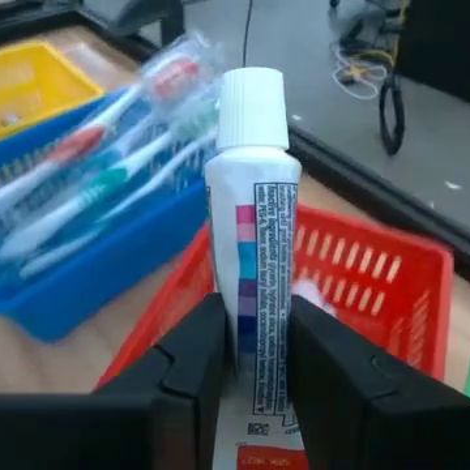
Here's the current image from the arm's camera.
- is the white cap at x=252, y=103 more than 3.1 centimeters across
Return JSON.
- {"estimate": false}
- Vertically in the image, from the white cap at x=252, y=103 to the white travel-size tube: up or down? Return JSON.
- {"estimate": "down"}
